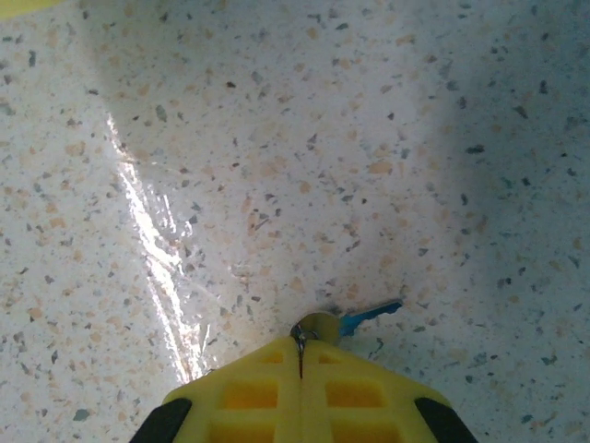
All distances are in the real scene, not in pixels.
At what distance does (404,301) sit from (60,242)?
0.096 m

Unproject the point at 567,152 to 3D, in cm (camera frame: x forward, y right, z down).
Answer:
(9.0, 6.8, -1.8)

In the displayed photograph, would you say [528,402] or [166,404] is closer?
[166,404]

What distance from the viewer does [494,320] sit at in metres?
0.095

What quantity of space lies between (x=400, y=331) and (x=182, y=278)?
0.061 meters

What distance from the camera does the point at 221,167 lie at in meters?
0.096

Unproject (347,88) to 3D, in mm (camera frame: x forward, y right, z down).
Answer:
(92, 13, -35)

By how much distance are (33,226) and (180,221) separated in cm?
4.2

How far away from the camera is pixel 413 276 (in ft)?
0.311

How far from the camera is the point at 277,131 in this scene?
0.308 feet

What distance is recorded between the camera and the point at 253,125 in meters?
0.094

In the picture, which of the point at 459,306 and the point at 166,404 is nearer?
the point at 166,404

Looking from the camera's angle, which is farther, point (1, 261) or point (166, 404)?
point (1, 261)

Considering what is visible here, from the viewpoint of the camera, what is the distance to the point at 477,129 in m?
0.091

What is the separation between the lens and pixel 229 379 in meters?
0.070

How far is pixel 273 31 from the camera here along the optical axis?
92 mm

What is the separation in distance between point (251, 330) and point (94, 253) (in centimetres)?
4.9
